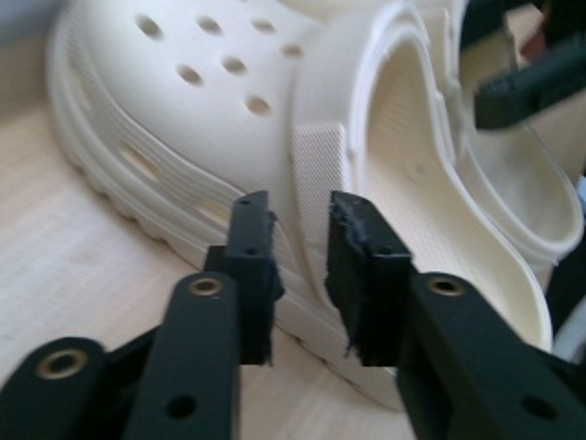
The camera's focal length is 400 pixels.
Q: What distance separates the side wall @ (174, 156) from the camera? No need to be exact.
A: 14 centimetres
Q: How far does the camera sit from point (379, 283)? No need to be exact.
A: 8 centimetres
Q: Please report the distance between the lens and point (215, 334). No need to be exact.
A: 6 centimetres
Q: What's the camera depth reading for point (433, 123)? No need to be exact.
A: 16 centimetres
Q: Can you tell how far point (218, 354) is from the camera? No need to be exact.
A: 6 centimetres
